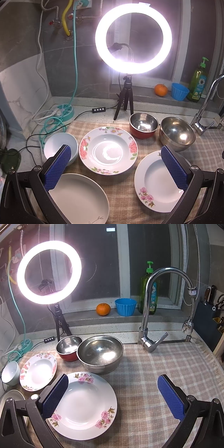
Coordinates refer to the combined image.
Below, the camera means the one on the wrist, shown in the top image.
Operator: Which lies at the greater depth: the tripod near <127, 82> or the floral deep plate near <108, 150>?
Robot: tripod
Operator: The red-sided steel bowl near <143, 125> — depth? (Unit: mm) Roughly is fine. Just the number.
Robot: 415
Operator: checking depth order, the large steel bowl near <178, 133> or the white bowl near <56, 144> nearer the camera?
Robot: white bowl
Operator: Please tell me the depth of the checked cloth near <122, 190> as seen from the camera. (Unit: mm) Roughly is fine. Just the number.
Robot: 236
Operator: does the spot at <116, 95> exceed 800 mm in distance from the camera
True or false?
Robot: false
